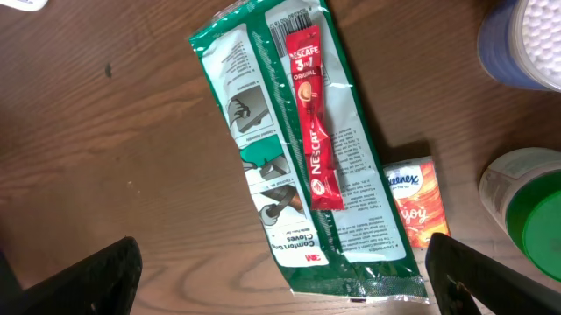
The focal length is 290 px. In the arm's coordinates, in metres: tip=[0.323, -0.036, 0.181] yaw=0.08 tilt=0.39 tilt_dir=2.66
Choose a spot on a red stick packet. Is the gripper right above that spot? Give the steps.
Red stick packet: pixel (302, 40)
Going straight down, the gripper lands at: (340, 157)
Offset right in the image ~ -0.037 m
Offset up in the image ~ 0.095 m
Image right, in the arm's axes = (cos(yaw), sin(yaw)) = (cos(0.08), sin(0.08)) = (0.997, 0.080)
Image up, in the arm's axes = (-sin(yaw), cos(yaw)) = (-0.080, 0.997)
Move = offset right * image right + offset up * image up = -0.037 * (0.997, 0.080) + 0.095 * (-0.080, 0.997) = (-0.044, 0.092) m
Target = tip + move = (0.323, -0.036) + (-0.044, 0.092) = (0.279, 0.056) m
Distance to move = sqrt((-0.044)**2 + 0.092**2) = 0.102 m
Lined up (within 0.02 m)? 0.102 >= 0.02, so no
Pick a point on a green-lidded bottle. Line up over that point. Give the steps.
Green-lidded bottle: pixel (521, 179)
Going straight down, the gripper lands at: (340, 157)
Offset right in the image ~ 0.119 m
Offset up in the image ~ 0.000 m
Image right, in the arm's axes = (cos(yaw), sin(yaw)) = (cos(0.08), sin(0.08)) = (0.997, 0.080)
Image up, in the arm's axes = (-sin(yaw), cos(yaw)) = (-0.080, 0.997)
Move = offset right * image right + offset up * image up = 0.119 * (0.997, 0.080) + 0.000 * (-0.080, 0.997) = (0.119, 0.010) m
Target = tip + move = (0.323, -0.036) + (0.119, 0.010) = (0.442, -0.026) m
Distance to move = sqrt(0.119**2 + 0.010**2) = 0.119 m
Lined up to begin with (within 0.02 m)? 0.119 >= 0.02, so no
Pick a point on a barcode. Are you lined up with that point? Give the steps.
Barcode: pixel (296, 22)
Going straight down, the gripper lands at: (340, 157)
Offset right in the image ~ -0.044 m
Offset up in the image ~ 0.112 m
Image right, in the arm's axes = (cos(yaw), sin(yaw)) = (cos(0.08), sin(0.08)) = (0.997, 0.080)
Image up, in the arm's axes = (-sin(yaw), cos(yaw)) = (-0.080, 0.997)
Move = offset right * image right + offset up * image up = -0.044 * (0.997, 0.080) + 0.112 * (-0.080, 0.997) = (-0.053, 0.108) m
Target = tip + move = (0.323, -0.036) + (-0.053, 0.108) = (0.270, 0.072) m
Distance to move = sqrt((-0.053)**2 + 0.108**2) = 0.120 m
Lined up (within 0.02 m)? 0.120 >= 0.02, so no
